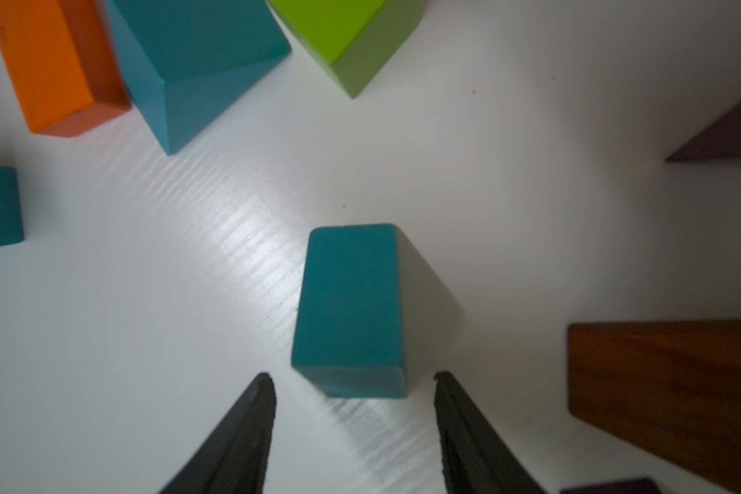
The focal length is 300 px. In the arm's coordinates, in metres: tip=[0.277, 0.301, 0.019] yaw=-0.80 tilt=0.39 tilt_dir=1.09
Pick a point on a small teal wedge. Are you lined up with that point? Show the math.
Small teal wedge: pixel (350, 301)
Where the gripper would land: (352, 387)
Offset right in the picture ≈ 0.000 m
Offset up in the picture ≈ 0.029 m
Picture right, in the arm's axes = (cos(yaw), sin(yaw)) = (cos(-0.80), sin(-0.80)) = (0.697, -0.717)
Picture up, in the arm's axes = (-sin(yaw), cos(yaw)) = (0.717, 0.697)
Move = offset right × picture right + offset up × picture up = 0.000 × (0.697, -0.717) + 0.029 × (0.717, 0.697) = (0.021, 0.020) m
Target = tip + move = (0.277, 0.301) + (0.021, 0.020) = (0.298, 0.321) m
Distance to move = √(0.021² + 0.020²) = 0.029 m
Lined up (within 0.02 m)? 0.029 ≥ 0.02, so no
